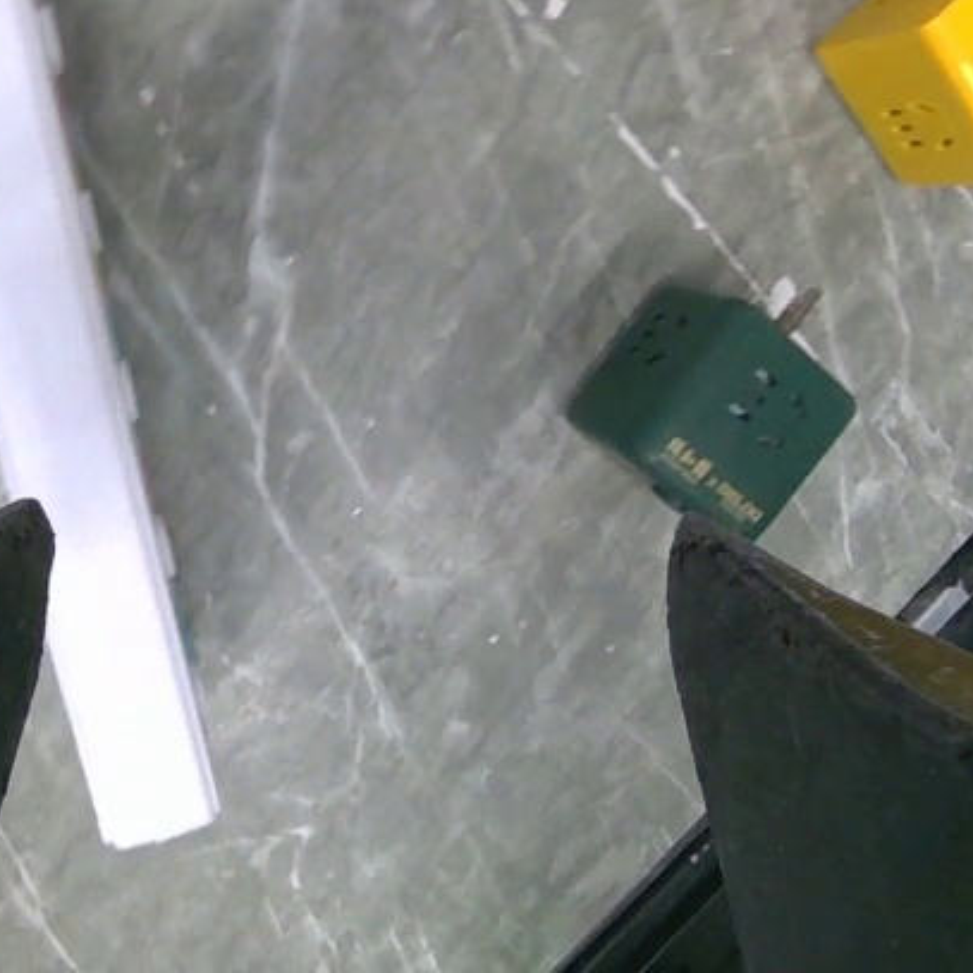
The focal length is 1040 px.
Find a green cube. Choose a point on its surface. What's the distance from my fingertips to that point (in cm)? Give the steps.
Where the fingertips would meet: at (358, 527), depth ≈ 14.9 cm
Green cube: at (718, 409), depth ≈ 29.6 cm
Forward = object depth − fingertip depth = 29.6 − 14.9 = 14.7 cm
Right of the fingertips ≈ 9.7 cm
Down from the fingertips ≈ -1.6 cm
Distance = √(forward² + right² + down²) = √(14.7² + 9.7² + (-1.6)²) = 17.7 cm
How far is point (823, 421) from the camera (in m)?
0.30
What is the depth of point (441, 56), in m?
0.32
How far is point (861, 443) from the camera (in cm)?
37.5
